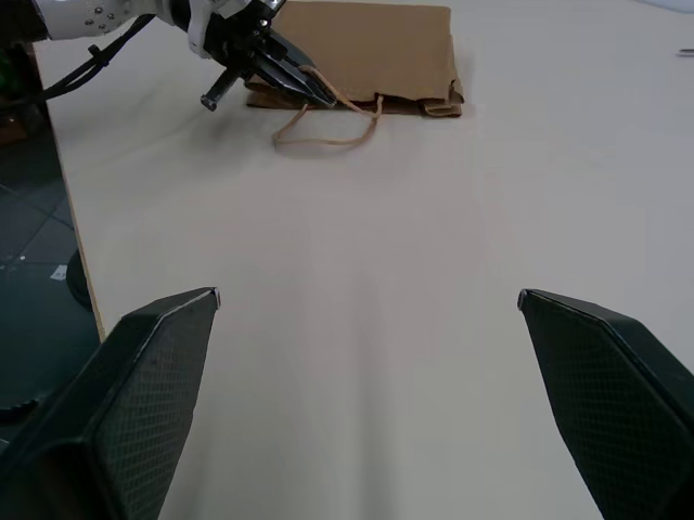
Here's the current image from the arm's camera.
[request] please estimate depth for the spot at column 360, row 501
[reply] Around 6.9 inches.
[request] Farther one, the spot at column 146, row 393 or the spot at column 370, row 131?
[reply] The spot at column 370, row 131.
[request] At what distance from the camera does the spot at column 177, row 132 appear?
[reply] Around 14.3 inches.
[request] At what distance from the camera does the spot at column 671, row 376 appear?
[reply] Around 2.4 inches.
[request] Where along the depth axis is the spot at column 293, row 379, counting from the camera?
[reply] Around 8.4 inches.
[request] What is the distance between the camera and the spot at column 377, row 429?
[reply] Around 7.7 inches.
